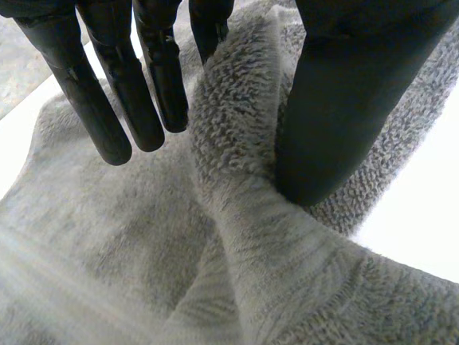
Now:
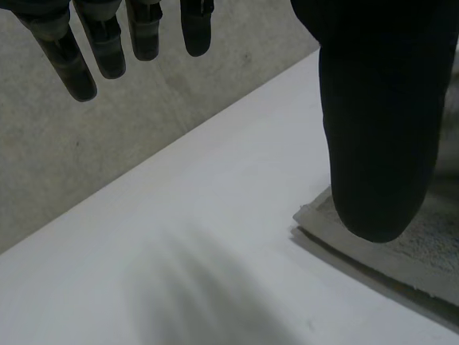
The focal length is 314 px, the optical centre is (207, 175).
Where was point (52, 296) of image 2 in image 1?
out of view
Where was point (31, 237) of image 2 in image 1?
out of view
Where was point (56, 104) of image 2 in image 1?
out of view
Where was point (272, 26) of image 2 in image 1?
out of view
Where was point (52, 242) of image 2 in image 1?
out of view
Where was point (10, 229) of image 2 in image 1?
out of view
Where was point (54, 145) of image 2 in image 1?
out of view
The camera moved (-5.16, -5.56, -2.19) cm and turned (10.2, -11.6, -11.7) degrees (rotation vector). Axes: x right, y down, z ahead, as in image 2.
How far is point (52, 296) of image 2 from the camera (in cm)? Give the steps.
Match in image 1: out of view, so can't triangulate
Depth by eye ≈ 38.3 cm
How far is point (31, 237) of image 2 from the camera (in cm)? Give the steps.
Match in image 1: out of view, so can't triangulate
Depth by eye ≈ 58.7 cm
